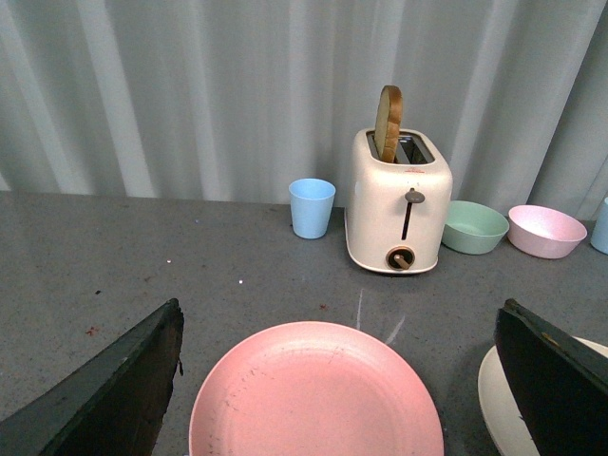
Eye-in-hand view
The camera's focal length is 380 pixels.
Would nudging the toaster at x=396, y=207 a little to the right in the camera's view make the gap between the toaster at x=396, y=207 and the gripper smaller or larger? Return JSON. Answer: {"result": "larger"}
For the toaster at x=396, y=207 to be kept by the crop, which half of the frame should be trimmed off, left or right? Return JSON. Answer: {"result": "left"}
